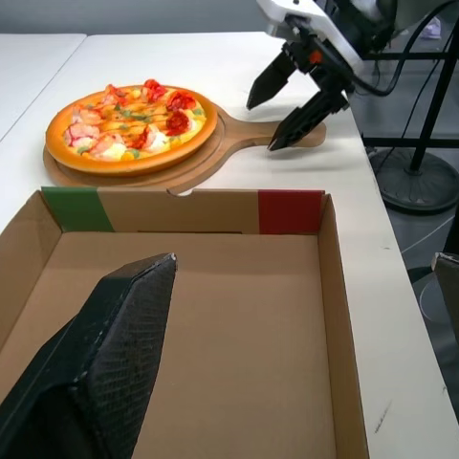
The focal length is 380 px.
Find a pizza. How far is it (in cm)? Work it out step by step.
Position in the image: (128, 124)
Opposite edges: (46, 136), (215, 115)
Span in the image = √((215 - 46)² + (136 - 115)²) = 170 px
Actual span ≈ 15.9 cm
Distance = focal length · actual span / span in the image = 380 · 15.9 / 170 = 35.5 cm
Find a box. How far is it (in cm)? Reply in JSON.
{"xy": [257, 380], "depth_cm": 22.8}
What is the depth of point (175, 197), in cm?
27.5
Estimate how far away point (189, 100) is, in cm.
38.1
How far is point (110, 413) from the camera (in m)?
0.061
